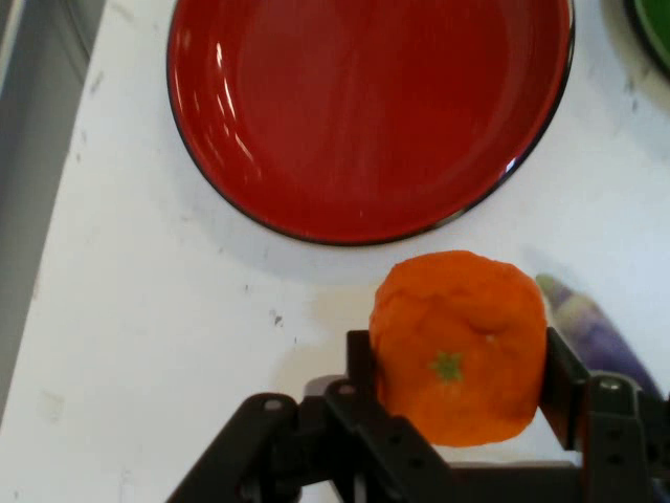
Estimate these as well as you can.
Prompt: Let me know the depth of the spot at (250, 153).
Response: 422mm

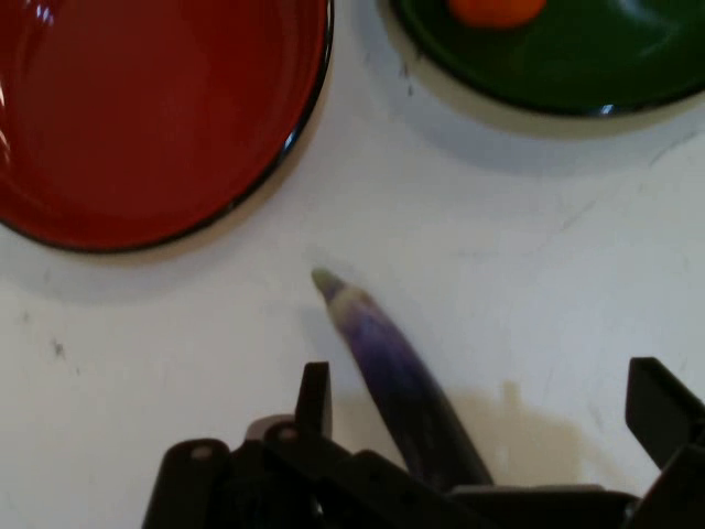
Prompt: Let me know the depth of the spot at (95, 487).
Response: 373mm

